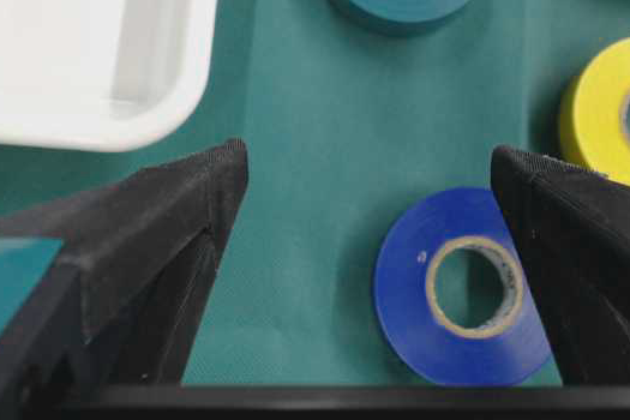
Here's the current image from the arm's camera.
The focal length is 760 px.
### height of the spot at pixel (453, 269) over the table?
0.00 m

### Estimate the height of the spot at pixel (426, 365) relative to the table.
0.02 m

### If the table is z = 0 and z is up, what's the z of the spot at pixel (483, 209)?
0.02 m

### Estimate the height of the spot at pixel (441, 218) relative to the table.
0.02 m

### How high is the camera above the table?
0.30 m

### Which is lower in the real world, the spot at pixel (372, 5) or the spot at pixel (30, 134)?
the spot at pixel (372, 5)

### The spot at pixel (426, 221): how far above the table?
0.02 m

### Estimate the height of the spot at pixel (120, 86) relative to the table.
0.00 m

